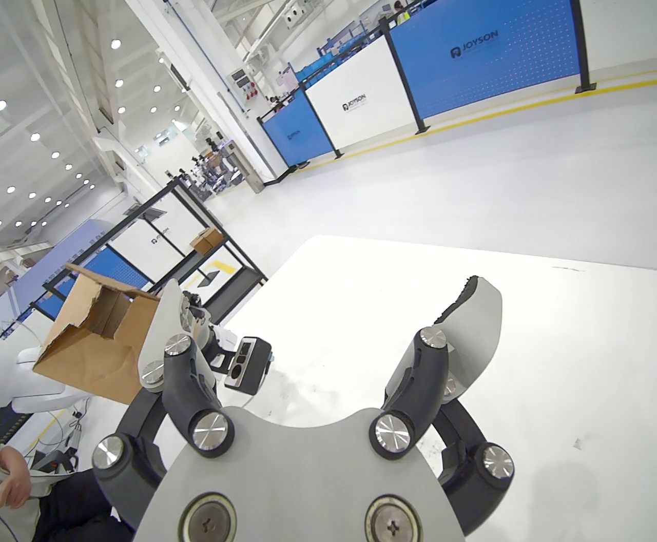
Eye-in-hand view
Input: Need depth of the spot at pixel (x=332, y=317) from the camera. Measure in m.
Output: 0.51 m
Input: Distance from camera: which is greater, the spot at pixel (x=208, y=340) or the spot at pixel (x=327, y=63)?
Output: The spot at pixel (x=327, y=63)
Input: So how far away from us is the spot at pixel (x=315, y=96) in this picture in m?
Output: 3.36 m
